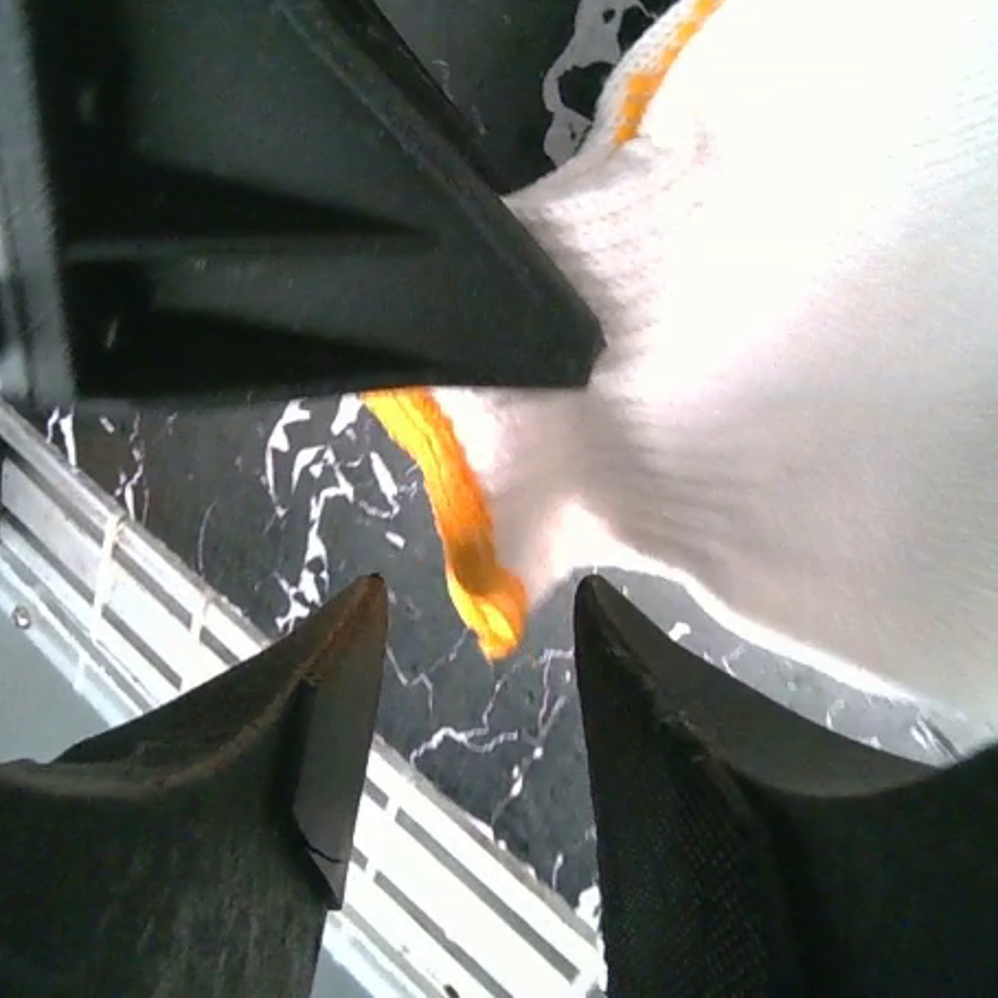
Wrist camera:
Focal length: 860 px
TCP lateral offset to the glove at (871,213): Right 6 cm.
the glove at (871,213) forward separation from fingertips along the approach axis: 4 cm.
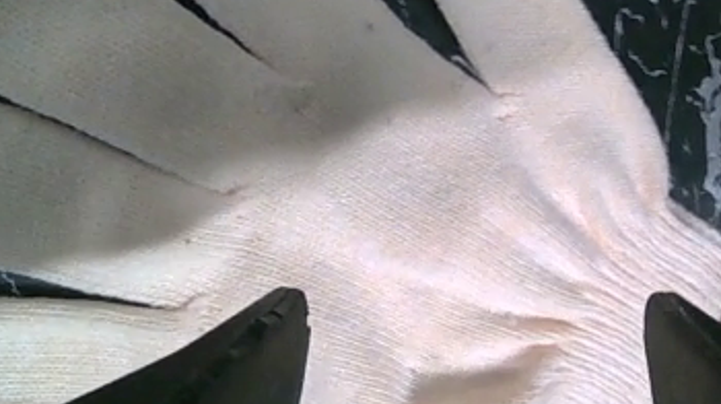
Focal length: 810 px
the glove at (478,236) forward separation from fingertips along the approach axis: 4 cm.
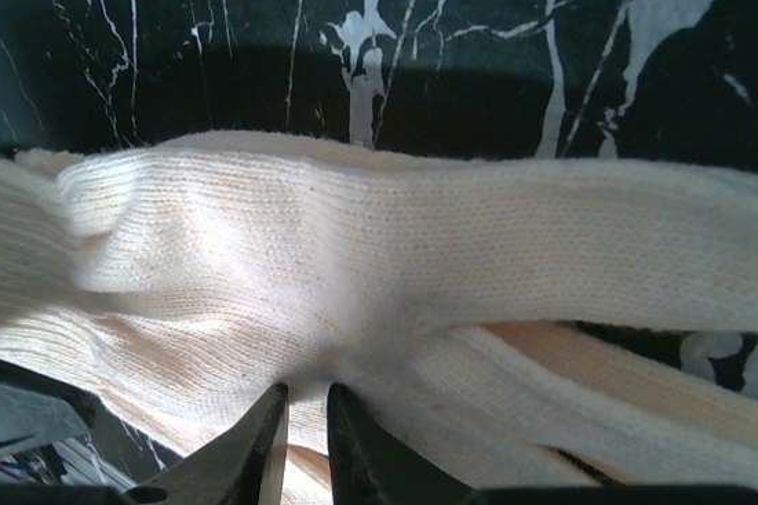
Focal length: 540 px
the fabric at (181,276) forward separation from fingertips along the approach axis: 2 cm.
